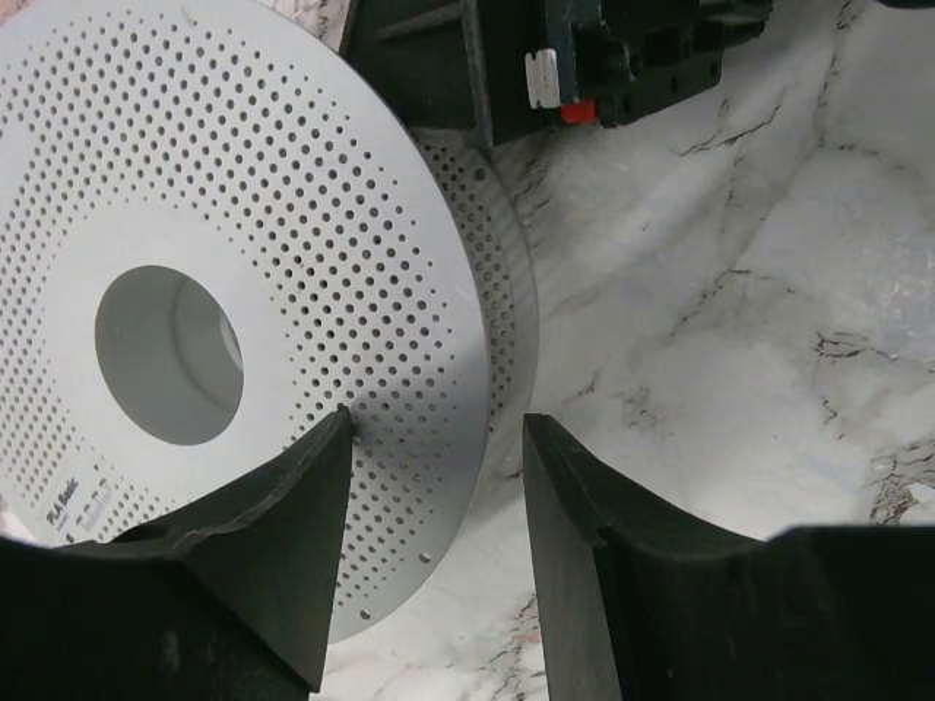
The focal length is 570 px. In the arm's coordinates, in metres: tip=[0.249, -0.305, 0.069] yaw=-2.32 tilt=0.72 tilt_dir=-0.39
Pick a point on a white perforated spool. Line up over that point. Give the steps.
White perforated spool: at (193, 139)
Where the gripper would land: (446, 429)
Offset right in the picture ≈ -0.062 m
Offset up in the picture ≈ 0.074 m
Picture right, in the arm's axes = (cos(yaw), sin(yaw)) = (cos(-2.32), sin(-2.32)) = (-0.681, -0.732)
Picture up, in the arm's axes = (-sin(yaw), cos(yaw)) = (0.732, -0.681)
Move = offset right · picture right + offset up · picture up = -0.062 · (-0.681, -0.732) + 0.074 · (0.732, -0.681) = (0.096, -0.005) m
New position = tip + move = (0.249, -0.305) + (0.096, -0.005) = (0.345, -0.310) m
Length of the move = √(0.096² + (-0.005)²) = 0.096 m
Already lined up (within 0.02 m)? 0.096 ≥ 0.02, so no
